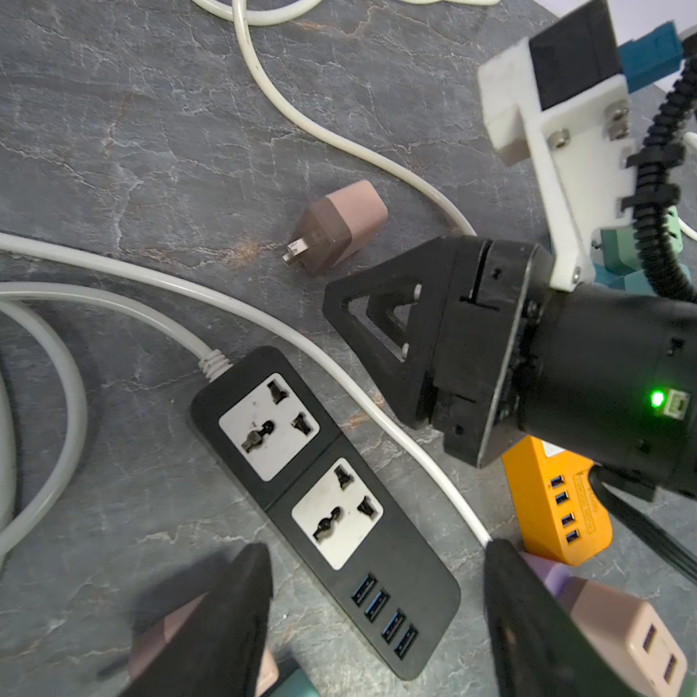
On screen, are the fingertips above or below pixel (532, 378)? below
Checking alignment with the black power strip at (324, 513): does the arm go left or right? left
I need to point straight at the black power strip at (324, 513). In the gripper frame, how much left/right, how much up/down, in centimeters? left 1.9 cm, down 5.9 cm
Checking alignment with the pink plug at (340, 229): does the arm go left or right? left
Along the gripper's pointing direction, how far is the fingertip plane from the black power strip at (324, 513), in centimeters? 6.7 cm
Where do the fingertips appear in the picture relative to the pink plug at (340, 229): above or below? below
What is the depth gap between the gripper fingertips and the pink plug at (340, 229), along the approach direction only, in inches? 5.8 in
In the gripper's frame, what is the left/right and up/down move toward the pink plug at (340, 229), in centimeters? left 1.3 cm, up 4.5 cm
